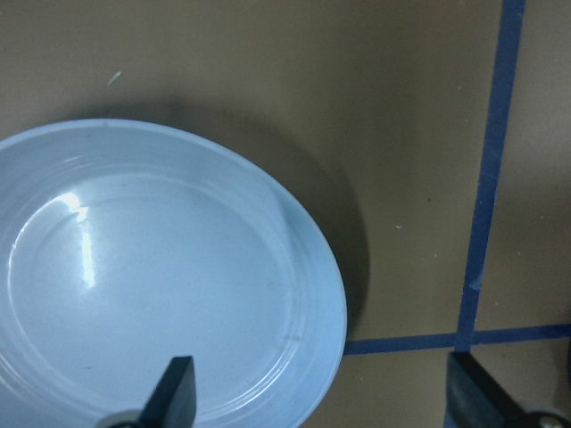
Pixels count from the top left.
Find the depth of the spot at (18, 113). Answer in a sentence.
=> The depth is 7.0 inches.
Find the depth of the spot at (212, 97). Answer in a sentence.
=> The depth is 7.1 inches.
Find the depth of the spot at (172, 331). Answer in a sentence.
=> The depth is 8.7 inches.
